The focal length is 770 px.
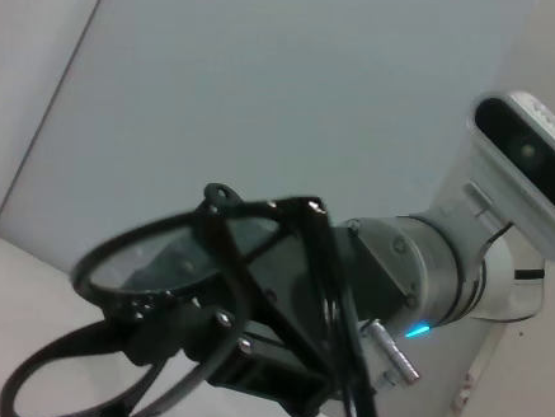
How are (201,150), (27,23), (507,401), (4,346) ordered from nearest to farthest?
(4,346) → (27,23) → (201,150) → (507,401)

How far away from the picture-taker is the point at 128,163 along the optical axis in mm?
782

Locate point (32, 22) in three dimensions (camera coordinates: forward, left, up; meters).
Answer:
(0.677, 0.216, 0.164)

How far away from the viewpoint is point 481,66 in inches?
29.18

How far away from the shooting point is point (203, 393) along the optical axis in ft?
2.216

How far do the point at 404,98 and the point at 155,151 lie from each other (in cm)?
25.3

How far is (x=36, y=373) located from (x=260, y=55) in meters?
0.369

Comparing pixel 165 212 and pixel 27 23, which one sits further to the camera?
pixel 165 212

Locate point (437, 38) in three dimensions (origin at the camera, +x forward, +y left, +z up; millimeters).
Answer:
(741, -154, 163)

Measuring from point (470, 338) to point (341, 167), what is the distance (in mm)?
1137

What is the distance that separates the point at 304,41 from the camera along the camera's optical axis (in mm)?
752

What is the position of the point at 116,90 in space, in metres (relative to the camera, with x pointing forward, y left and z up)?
(0.780, 0.164, 0.119)

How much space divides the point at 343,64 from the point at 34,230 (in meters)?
0.358

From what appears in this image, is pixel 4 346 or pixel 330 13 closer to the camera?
pixel 4 346

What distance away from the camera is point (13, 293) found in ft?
2.225

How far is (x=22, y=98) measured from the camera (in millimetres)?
729

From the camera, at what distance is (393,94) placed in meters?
0.746

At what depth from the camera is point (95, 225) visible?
2.593ft

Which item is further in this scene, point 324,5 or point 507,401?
point 507,401

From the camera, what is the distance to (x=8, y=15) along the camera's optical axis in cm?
63.7

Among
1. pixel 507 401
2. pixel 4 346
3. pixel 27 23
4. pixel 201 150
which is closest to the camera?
pixel 4 346

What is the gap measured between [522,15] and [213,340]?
0.543 meters

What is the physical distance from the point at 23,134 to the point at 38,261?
0.427 feet
